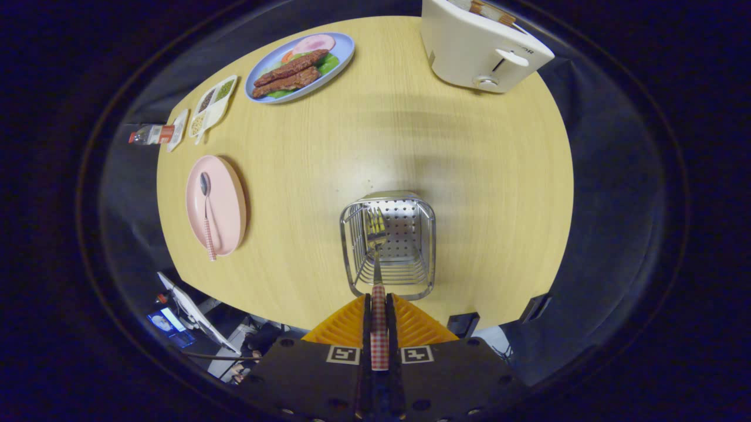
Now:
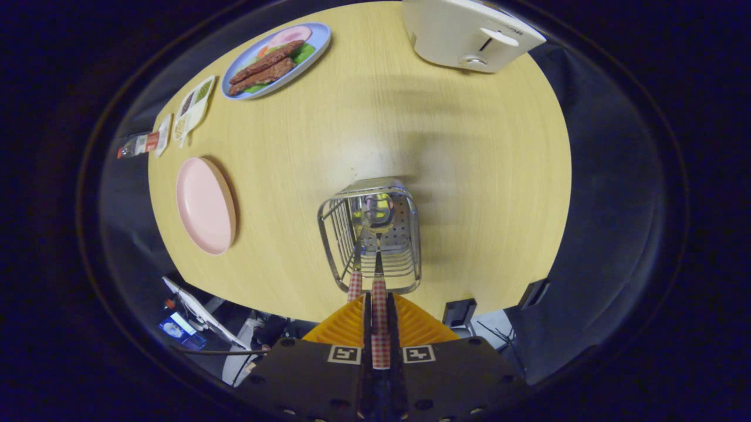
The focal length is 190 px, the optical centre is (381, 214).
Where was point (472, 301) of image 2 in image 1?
[475, 315]
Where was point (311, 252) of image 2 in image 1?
[320, 260]
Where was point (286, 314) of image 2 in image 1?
[284, 321]
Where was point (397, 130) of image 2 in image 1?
[413, 146]
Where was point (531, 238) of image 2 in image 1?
[534, 254]
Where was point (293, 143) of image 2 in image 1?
[312, 152]
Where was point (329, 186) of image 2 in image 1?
[344, 196]
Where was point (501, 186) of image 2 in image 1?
[507, 203]
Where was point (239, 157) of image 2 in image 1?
[256, 161]
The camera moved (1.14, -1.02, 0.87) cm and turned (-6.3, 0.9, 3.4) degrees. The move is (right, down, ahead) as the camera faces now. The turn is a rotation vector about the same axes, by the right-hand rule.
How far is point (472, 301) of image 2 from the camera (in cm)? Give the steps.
In image 1: (475, 315)
Lens distortion: too large to triangulate
Depth ≈ 28.2 cm
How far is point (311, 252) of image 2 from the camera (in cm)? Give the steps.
In image 1: (320, 260)
Lens distortion: too large to triangulate
Depth ≈ 27.2 cm
